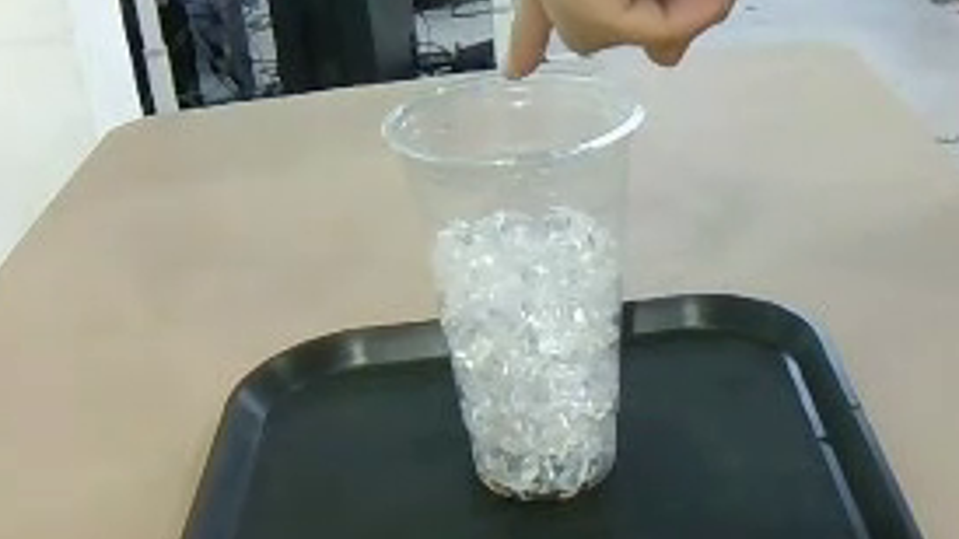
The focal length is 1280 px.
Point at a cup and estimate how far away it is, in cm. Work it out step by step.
Pixel: (533, 281)
Edge pixels: (512, 78), (512, 495)
Apparent size = 495 − 78 = 417 px
Actual size ≈ 15.1 cm
Depth = focal length × actual size / apparent size = 1280 × 15.1 / 417 = 46.4 cm
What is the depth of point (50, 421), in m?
0.562
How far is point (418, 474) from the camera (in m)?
0.487
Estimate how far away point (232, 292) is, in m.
0.673
